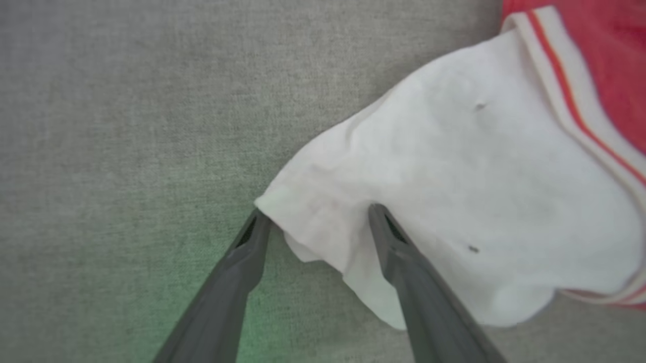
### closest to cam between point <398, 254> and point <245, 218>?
Point <398, 254>.

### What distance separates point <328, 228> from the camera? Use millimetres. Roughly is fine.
99 millimetres.

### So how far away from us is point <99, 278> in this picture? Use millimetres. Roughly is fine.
101 millimetres.

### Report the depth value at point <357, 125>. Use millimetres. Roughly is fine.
105 millimetres.

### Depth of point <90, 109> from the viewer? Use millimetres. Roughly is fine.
109 millimetres.

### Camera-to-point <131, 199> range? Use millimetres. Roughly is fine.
105 millimetres.

